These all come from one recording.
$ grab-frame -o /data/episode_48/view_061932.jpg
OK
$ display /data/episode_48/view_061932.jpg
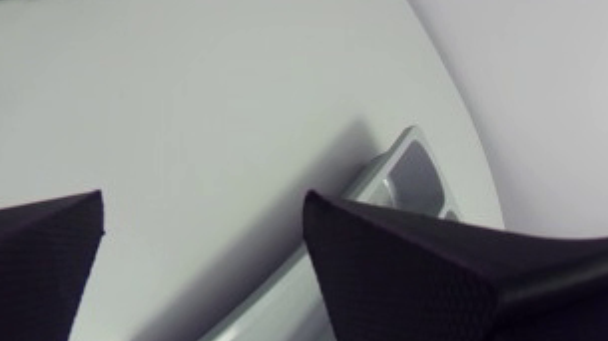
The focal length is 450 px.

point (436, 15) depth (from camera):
27.2 inches
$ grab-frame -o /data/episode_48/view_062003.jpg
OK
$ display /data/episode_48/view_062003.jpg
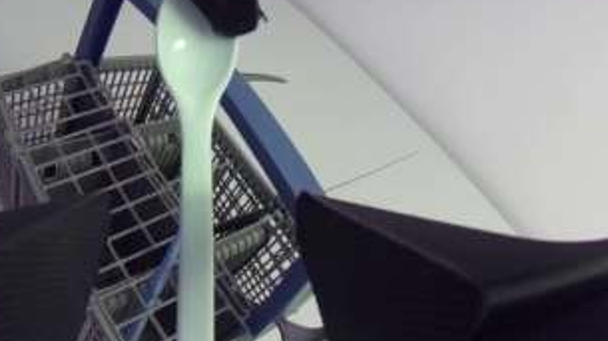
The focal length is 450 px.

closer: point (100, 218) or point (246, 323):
point (100, 218)
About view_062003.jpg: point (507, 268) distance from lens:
2.2 inches
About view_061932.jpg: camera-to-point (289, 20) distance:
17.0 inches
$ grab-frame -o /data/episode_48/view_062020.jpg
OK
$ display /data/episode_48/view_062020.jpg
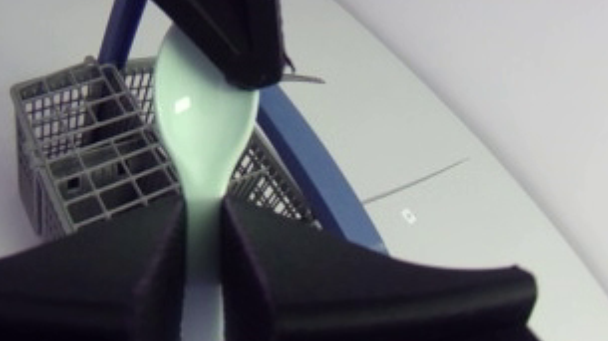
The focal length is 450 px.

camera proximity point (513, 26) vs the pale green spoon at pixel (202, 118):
the pale green spoon at pixel (202, 118)
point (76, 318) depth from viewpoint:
1.5 inches
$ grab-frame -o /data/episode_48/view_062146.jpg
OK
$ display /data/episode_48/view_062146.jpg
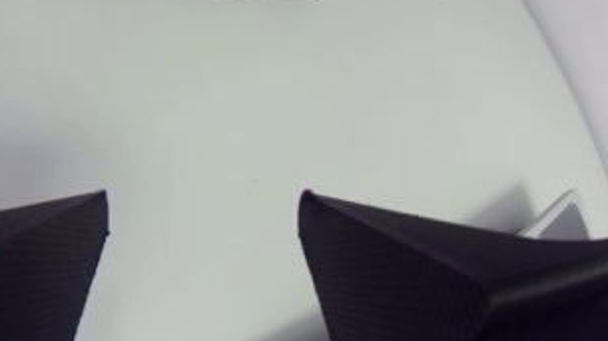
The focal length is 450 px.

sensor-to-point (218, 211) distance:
9.8 inches
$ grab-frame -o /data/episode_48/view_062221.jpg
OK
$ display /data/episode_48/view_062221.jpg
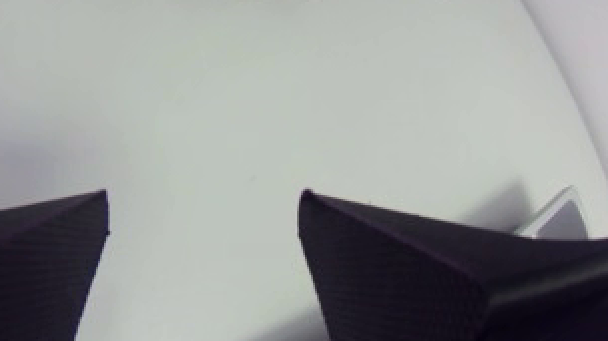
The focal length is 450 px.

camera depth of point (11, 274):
2.4 inches
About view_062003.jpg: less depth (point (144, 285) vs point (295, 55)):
point (144, 285)
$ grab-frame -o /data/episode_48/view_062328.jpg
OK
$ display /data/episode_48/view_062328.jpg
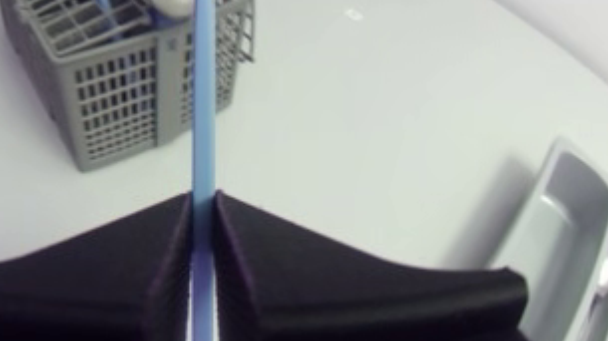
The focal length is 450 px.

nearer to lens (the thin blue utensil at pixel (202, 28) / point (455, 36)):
the thin blue utensil at pixel (202, 28)
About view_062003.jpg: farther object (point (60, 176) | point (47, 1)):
point (47, 1)
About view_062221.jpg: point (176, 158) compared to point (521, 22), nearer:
point (176, 158)
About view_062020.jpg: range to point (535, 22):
23.2 inches
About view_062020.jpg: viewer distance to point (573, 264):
24.2 inches
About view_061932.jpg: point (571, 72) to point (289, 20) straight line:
19.2 inches
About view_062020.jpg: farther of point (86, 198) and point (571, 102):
point (571, 102)
